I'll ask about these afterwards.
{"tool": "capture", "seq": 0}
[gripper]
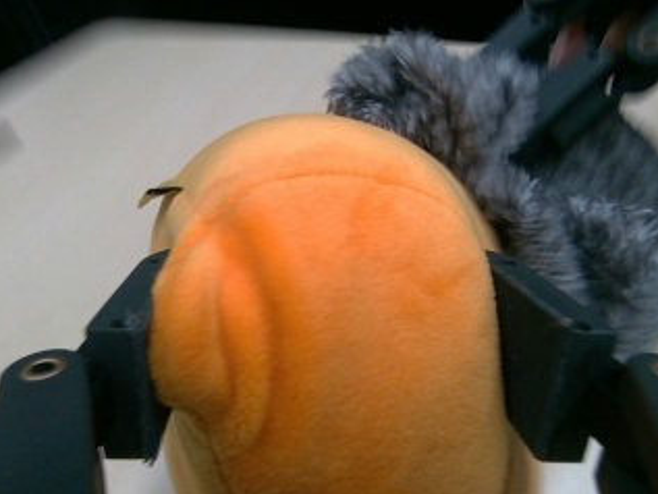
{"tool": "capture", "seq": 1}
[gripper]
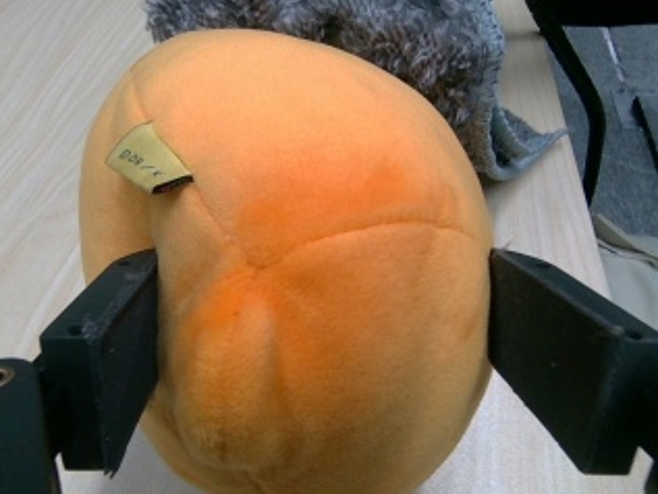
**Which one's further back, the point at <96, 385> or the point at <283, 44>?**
point at <283, 44>

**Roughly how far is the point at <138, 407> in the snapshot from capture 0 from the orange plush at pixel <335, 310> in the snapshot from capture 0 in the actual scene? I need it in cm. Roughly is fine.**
3

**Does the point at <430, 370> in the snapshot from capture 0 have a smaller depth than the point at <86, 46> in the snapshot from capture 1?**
yes

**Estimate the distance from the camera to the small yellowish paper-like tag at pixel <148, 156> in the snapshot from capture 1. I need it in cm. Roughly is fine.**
8

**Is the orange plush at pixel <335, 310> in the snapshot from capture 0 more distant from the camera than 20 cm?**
no

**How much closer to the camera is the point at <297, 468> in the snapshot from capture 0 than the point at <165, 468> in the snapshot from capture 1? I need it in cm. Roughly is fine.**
7

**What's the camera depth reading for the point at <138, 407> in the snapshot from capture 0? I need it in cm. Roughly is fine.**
7

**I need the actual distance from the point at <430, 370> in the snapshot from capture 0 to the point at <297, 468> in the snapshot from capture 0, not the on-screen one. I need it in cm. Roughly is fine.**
3

